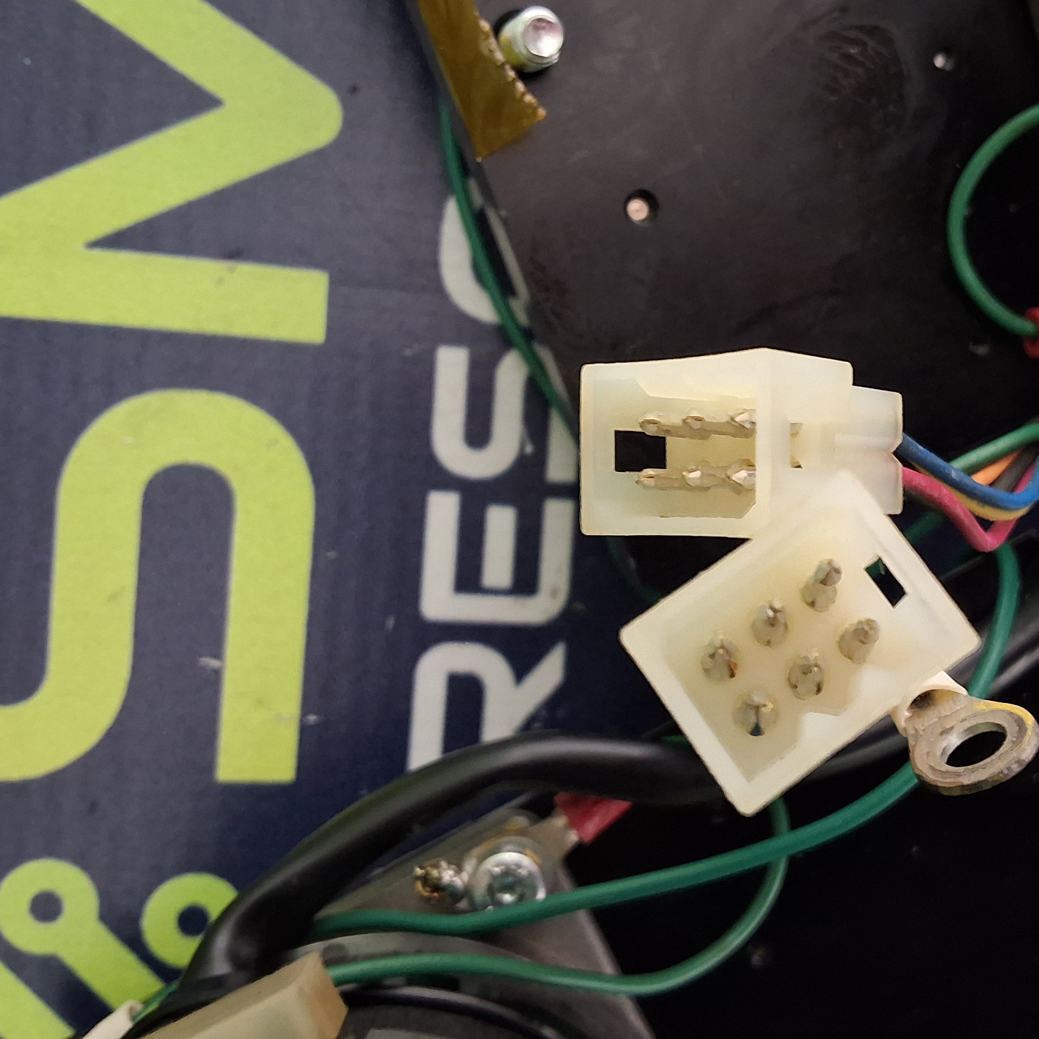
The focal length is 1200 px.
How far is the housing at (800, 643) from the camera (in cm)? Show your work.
Endpoints: (680, 726), (917, 554)
Real size ≈ 2.3 cm
Apparent size = √((917 - 680)² + (726 - 554)²) = 293 px
Distance from the camera = focal length · real size / apparent size = 1200 · 2.3 / 293 = 9.4 cm
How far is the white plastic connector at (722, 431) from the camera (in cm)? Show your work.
Endpoints: (580, 442), (901, 442)
Real size ≈ 2.9 cm
Apparent size = 901 - 580 = 321 px
Distance from the camera = focal length · real size / apparent size = 1200 · 2.9 / 321 = 10.8 cm
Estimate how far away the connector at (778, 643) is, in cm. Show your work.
Endpoints: (679, 726), (919, 555)
Real size ≈ 2.3 cm
Apparent size = √((919 - 679)² + (726 - 555)²) = 295 px
Distance from the camera = focal length · real size / apparent size = 1200 · 2.3 / 295 = 9.4 cm
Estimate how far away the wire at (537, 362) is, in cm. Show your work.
Endpoints: (441, 130), (644, 599)
Real size ≈ 5.9 cm
Apparent size = √((644 - 441)² + (599 - 130)²) = 511 px
Distance from the camera = focal length · real size / apparent size = 1200 · 5.9 / 511 = 13.9 cm
